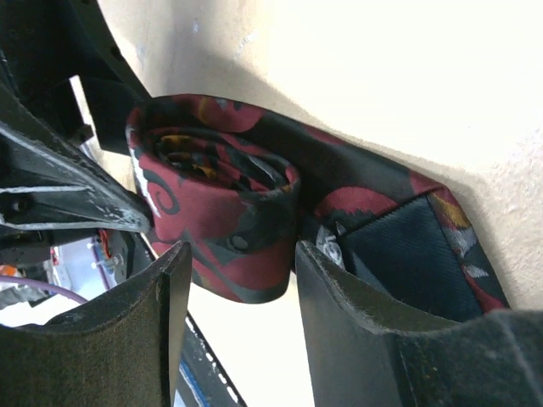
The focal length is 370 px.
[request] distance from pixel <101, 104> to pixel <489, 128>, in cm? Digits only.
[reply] 20.2
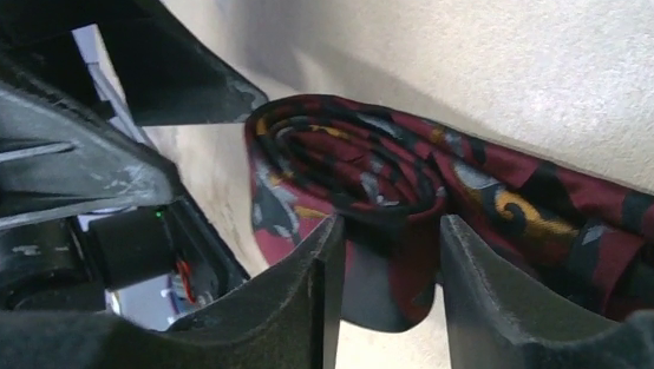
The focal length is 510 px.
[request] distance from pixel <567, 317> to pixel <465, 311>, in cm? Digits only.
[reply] 1.8
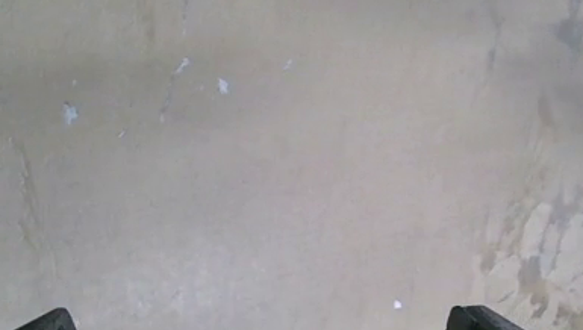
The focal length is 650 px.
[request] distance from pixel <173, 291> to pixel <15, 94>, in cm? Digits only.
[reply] 10.8
